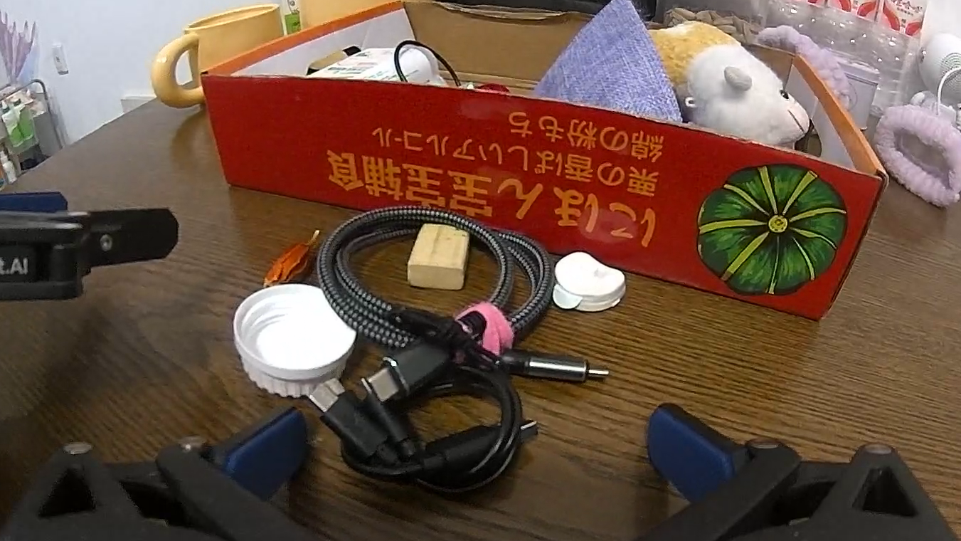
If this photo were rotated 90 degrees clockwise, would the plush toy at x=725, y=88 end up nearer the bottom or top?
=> Bottom
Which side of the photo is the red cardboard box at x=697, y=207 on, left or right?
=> Right
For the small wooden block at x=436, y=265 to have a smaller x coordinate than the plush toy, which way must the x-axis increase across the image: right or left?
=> Right
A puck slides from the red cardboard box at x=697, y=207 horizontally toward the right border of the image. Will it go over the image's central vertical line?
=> No
